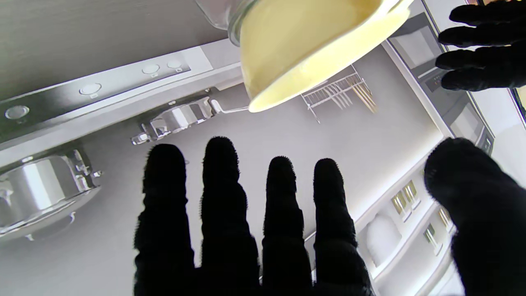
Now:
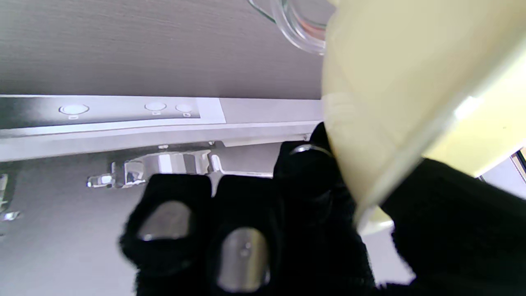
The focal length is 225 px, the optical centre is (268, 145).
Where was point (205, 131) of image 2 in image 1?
[198, 81]
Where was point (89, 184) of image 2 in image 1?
[134, 142]
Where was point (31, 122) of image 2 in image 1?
[66, 108]
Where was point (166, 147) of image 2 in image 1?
[174, 102]
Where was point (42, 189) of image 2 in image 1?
[104, 154]
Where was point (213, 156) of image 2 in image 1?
[212, 101]
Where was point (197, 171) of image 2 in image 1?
[204, 115]
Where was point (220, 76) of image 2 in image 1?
[197, 29]
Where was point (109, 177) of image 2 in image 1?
[145, 135]
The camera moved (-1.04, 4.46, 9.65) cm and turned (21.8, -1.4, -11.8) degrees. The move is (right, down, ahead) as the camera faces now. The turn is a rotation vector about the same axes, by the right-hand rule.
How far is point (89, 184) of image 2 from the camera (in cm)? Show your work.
Match in image 1: (134, 142)
Lens distortion: small
Without the rotation = (134, 142) rotated by (-21.8, 1.4, 11.8) degrees = (130, 201)
Parallax in x = 130 - 89 = 41 px
Pixels from centre = 130 - 268 = -138 px
Depth = (focal length · move right - pixels from centre · move ahead) / parallax = (225 · (-1.04) - (-138) · 9.65) / 41 = (-234 - (-1331.7)) / 41 = 1097.7 / 41 = 26.8 cm
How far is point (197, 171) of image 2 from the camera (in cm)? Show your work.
Match in image 1: (204, 115)
Lens distortion: small
Without the rotation = (204, 115) rotated by (-21.8, 1.4, 11.8) degrees = (208, 189)
Parallax in y = 189 - 171 = 18 px
Pixels from centre = 189 - 145 = 44 px
Depth = (focal length · move down - pixels from centre · move ahead) / parallax = (225 · 4.46 - 44 · 9.65) / 18 = (1003.5 - 424.6) / 18 = 578.9 / 18 = 32.2 cm
